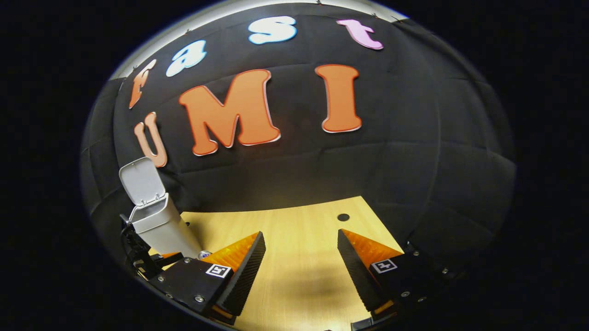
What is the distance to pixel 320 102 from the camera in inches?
21.31

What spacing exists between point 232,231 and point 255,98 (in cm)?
67.5

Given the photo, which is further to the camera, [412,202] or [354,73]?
[412,202]

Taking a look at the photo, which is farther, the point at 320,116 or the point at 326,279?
the point at 320,116

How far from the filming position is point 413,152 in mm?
629

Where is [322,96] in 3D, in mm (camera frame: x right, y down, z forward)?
(130, -388, 526)

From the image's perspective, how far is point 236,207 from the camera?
793 mm

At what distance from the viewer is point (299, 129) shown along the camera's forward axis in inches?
23.59

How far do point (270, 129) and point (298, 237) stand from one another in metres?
0.505

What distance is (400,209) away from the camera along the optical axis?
0.783 metres

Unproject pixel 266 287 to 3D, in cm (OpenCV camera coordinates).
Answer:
(-7.4, 36.9, 34.0)

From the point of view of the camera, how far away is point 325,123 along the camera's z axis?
58.2 cm

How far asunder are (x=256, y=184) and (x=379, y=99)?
0.757 metres

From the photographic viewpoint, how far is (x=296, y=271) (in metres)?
0.400

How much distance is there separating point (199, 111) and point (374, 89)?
2.602 feet

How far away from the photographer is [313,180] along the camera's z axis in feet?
2.358

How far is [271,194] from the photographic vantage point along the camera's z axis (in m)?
0.754

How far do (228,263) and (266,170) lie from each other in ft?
2.001

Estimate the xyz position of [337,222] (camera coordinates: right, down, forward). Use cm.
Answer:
(20.4, 20.9, 61.3)

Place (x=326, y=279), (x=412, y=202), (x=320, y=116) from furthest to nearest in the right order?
1. (x=412, y=202)
2. (x=320, y=116)
3. (x=326, y=279)

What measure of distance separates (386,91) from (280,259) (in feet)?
3.018

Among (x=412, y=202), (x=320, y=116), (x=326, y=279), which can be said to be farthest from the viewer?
(x=412, y=202)

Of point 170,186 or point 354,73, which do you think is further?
point 170,186
